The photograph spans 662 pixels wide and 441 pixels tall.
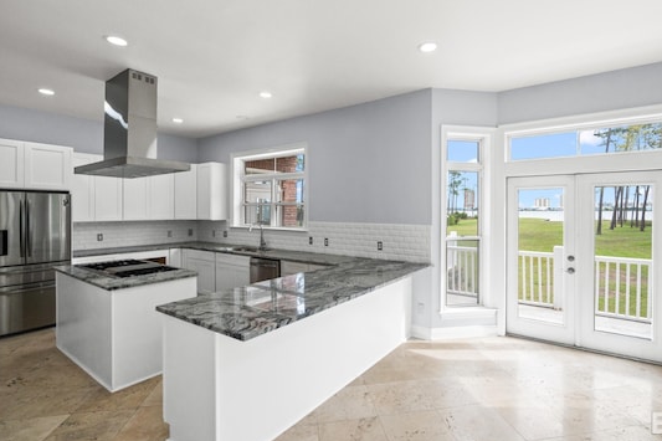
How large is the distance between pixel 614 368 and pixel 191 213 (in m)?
6.26

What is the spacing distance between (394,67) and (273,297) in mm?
2421

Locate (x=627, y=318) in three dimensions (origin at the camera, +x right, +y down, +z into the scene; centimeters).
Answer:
(306, 101, 335)

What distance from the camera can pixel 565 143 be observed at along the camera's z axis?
354cm

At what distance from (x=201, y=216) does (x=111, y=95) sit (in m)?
2.84

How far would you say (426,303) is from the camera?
3.87 metres

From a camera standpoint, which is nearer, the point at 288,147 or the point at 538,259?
the point at 538,259

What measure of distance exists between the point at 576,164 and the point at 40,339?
6.21m

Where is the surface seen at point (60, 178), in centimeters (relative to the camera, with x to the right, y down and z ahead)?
(-346, -55, 468)

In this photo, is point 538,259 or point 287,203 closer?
point 538,259

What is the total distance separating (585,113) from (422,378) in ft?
10.2

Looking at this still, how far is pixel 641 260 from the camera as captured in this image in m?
3.24

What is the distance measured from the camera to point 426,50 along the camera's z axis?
115 inches

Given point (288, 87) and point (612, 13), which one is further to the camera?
point (288, 87)

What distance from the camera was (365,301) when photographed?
316cm

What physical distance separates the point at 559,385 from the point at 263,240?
4.29 m

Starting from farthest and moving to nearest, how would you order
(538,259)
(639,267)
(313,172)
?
(313,172) > (538,259) > (639,267)

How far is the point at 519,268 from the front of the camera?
3937mm

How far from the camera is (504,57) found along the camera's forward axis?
3.02 metres

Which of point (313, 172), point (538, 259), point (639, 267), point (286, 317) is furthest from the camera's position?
point (313, 172)

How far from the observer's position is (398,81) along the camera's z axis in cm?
363

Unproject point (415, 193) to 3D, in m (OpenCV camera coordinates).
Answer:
(0.99, -0.32, 3.93)

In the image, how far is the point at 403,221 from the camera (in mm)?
4042
